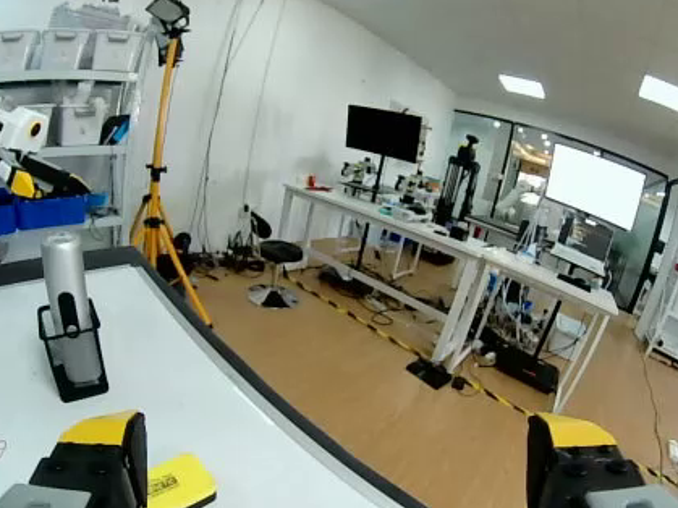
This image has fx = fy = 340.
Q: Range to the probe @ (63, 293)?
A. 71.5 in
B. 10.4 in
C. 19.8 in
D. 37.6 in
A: B
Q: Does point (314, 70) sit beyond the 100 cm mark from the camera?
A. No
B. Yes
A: B
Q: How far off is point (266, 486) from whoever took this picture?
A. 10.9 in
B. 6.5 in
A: A
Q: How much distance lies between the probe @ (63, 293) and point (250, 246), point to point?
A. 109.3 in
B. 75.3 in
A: A
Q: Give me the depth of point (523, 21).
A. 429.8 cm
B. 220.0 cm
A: B
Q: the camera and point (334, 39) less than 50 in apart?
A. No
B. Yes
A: A
